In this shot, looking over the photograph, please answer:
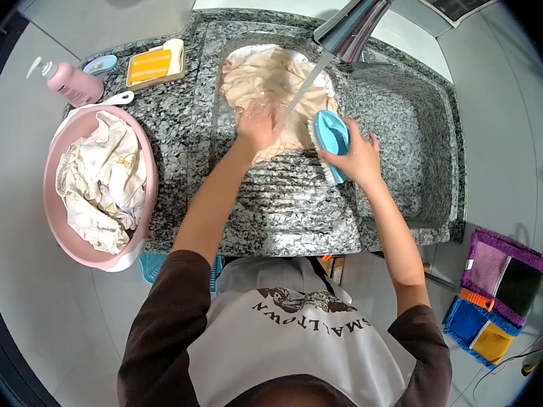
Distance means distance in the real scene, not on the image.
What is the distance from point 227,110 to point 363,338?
1.614ft

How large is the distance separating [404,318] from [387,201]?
0.184 metres

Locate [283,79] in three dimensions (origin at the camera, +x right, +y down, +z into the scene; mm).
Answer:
(31, -295, 434)

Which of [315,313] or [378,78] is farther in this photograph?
[378,78]

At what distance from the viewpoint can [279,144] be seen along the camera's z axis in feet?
1.454

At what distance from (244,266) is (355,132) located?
36.9cm

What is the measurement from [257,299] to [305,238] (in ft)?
0.603

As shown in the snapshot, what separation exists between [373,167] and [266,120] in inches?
9.44

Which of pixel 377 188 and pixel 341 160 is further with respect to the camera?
pixel 341 160

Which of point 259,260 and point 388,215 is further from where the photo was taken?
point 259,260

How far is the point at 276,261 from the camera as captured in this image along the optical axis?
48.1cm

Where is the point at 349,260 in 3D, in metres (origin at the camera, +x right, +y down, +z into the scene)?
(0.495, 0.352, 1.214)

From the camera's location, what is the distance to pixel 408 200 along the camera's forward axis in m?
0.640

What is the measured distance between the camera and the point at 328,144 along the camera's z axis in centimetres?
36.0

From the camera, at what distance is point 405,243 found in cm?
28.6

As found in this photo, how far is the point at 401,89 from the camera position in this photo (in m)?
0.545

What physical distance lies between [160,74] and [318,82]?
14.05 inches

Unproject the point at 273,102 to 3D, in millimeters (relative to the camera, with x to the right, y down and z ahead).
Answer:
(5, -232, 438)

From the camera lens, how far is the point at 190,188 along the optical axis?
364 millimetres

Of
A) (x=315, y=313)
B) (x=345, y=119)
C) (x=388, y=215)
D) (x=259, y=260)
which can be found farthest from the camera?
(x=259, y=260)

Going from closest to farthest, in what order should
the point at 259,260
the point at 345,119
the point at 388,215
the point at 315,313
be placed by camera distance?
the point at 315,313 → the point at 388,215 → the point at 345,119 → the point at 259,260

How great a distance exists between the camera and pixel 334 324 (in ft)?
0.732

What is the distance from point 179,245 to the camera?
0.814 ft
